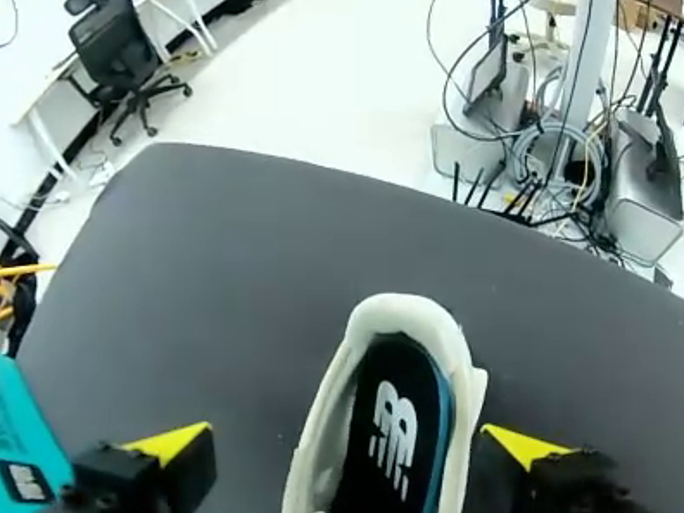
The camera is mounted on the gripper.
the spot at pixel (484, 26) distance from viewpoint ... 181.7 centimeters.
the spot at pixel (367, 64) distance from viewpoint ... 182.3 centimeters.
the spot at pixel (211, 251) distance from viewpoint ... 34.1 centimeters.
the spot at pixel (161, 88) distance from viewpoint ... 214.6 centimeters.
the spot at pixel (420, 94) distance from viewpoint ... 157.5 centimeters.
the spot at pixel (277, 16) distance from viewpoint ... 256.7 centimeters.
